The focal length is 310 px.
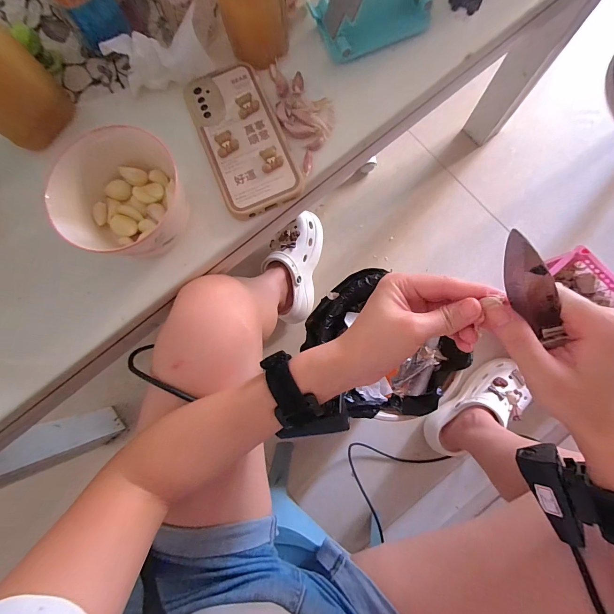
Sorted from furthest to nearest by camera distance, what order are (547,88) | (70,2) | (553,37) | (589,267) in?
(547,88) → (589,267) → (553,37) → (70,2)

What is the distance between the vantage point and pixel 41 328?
1.161 ft

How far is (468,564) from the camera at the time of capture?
1.028ft

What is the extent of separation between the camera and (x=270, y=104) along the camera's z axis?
0.325 metres

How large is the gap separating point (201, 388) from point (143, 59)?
32.5cm

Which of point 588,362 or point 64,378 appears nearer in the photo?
point 588,362

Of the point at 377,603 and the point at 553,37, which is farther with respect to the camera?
the point at 553,37

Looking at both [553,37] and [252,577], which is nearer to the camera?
[252,577]

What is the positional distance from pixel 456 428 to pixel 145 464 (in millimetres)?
571

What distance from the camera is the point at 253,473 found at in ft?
1.211

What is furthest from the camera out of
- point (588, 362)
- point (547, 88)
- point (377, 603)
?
point (547, 88)

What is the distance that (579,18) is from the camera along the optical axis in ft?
1.684

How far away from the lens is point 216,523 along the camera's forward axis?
323 mm

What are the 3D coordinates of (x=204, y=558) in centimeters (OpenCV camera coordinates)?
(-10.5, 25.9, 32.4)

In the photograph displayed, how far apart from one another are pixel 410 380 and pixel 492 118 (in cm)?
64.6

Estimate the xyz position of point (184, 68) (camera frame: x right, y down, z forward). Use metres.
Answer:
(-0.123, -0.239, 0.316)

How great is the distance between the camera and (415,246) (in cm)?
79.1

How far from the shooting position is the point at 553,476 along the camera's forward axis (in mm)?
250

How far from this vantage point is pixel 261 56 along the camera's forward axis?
0.323 m

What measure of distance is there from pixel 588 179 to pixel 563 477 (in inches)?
34.20

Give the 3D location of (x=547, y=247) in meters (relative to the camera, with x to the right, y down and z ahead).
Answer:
(0.598, -0.149, 0.783)

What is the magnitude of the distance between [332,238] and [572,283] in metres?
0.534

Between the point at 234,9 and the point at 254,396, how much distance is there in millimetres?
345
